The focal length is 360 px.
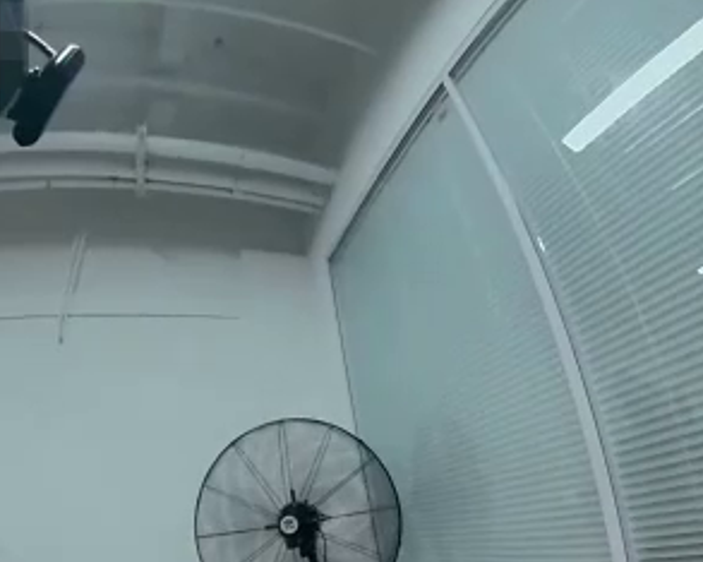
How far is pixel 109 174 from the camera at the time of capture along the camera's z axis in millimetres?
1679

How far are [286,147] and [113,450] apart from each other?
200.4cm

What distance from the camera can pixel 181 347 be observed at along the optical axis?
66.27 inches

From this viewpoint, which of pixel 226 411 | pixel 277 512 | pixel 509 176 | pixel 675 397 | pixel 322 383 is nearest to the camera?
pixel 675 397

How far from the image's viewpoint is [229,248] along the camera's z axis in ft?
7.137

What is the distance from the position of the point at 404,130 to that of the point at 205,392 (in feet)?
4.540

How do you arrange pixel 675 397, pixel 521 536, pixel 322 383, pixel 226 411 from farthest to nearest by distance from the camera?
pixel 322 383
pixel 226 411
pixel 521 536
pixel 675 397

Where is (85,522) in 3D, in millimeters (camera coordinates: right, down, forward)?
(-1098, 826, 1065)

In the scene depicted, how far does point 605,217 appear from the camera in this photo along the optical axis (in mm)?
683

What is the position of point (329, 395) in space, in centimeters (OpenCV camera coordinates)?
(-11.1, 52.8, 166.4)

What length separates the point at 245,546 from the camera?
1019mm

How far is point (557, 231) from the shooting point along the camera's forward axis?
0.790 metres

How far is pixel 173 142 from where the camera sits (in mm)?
1719

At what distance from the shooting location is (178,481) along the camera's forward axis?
129.0cm

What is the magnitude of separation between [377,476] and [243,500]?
502mm

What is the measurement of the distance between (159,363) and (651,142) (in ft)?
6.169

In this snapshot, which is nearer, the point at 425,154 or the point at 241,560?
the point at 241,560

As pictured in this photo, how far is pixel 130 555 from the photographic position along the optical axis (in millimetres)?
1043

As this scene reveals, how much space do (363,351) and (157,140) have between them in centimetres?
136.0

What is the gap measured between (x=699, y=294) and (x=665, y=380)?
0.168 metres

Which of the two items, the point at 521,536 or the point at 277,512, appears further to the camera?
the point at 277,512

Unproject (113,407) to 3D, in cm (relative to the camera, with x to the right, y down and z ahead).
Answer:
(-104.4, 46.4, 139.5)
